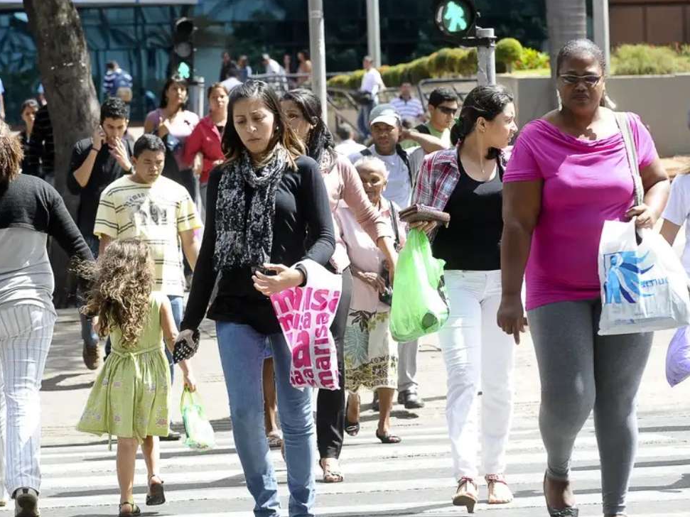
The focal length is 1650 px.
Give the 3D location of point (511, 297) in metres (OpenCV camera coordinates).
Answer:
(0.61, 0.15, 6.08)

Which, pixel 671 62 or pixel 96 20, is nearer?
pixel 671 62

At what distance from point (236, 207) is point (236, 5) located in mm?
44226

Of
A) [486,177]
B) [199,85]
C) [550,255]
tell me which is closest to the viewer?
[550,255]

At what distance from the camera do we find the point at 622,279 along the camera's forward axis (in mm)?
5832

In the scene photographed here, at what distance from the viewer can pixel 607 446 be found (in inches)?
242

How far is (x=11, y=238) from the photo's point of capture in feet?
25.6

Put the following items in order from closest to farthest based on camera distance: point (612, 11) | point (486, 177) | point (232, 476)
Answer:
point (486, 177), point (232, 476), point (612, 11)

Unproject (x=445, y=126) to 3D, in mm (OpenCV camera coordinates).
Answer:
(760, -1005, 12498)

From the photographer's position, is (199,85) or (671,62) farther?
(671,62)

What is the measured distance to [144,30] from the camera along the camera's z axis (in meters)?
48.9

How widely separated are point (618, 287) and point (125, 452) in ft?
9.26

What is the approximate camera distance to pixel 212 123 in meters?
14.6

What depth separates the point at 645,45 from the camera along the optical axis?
31748 millimetres

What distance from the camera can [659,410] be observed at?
36.4 feet

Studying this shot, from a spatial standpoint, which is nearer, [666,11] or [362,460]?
[362,460]

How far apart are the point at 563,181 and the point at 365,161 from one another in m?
4.00

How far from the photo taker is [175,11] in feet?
163

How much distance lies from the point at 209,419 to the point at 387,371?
6.11 feet

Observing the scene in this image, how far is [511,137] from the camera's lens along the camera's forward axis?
771cm

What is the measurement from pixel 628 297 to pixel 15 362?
10.8ft

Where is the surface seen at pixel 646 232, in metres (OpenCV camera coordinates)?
(1.09, -0.09, 5.95)

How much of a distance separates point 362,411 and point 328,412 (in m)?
3.32
